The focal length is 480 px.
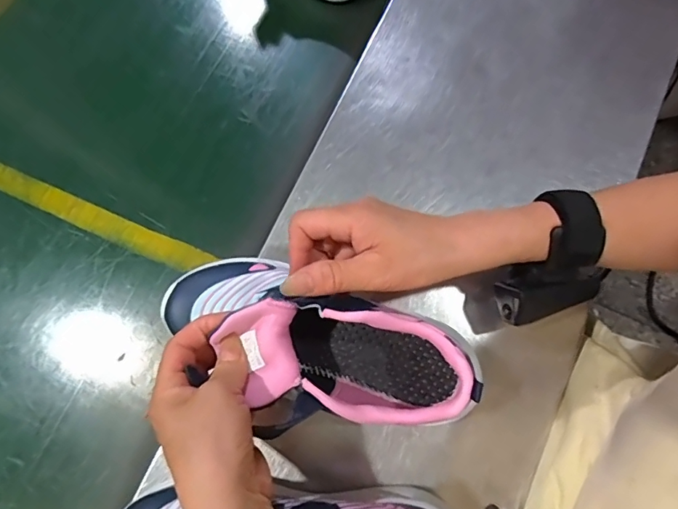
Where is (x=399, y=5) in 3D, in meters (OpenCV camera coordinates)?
(0.058, -0.238, 0.454)

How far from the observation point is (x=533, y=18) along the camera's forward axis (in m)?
0.453

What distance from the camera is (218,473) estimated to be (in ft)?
0.784

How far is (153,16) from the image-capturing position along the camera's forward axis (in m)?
0.481

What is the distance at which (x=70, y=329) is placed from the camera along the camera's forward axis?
1.330ft

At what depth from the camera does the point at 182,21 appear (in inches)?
18.73

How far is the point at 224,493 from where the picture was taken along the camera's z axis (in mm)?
236

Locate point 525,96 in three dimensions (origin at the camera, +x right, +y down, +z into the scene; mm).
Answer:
(173, -146, 439)

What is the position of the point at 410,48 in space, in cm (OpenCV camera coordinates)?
(6.7, -19.3, 44.5)

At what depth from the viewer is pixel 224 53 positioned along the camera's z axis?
46.4 cm

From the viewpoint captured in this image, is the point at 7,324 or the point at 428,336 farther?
the point at 7,324

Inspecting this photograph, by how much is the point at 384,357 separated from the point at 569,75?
0.320 metres

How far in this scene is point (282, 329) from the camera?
31.4cm

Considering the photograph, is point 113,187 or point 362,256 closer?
point 362,256

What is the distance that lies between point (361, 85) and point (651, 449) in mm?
346

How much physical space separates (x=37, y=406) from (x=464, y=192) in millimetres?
403

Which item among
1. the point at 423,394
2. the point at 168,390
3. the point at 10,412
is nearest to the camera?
the point at 168,390

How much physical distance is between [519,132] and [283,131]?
218mm

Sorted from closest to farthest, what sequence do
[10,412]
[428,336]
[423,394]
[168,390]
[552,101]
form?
1. [168,390]
2. [428,336]
3. [423,394]
4. [10,412]
5. [552,101]

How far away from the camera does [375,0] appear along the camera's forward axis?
49.6 cm

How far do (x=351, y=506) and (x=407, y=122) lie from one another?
0.308m

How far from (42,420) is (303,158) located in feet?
1.037

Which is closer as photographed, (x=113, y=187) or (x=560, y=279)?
(x=560, y=279)
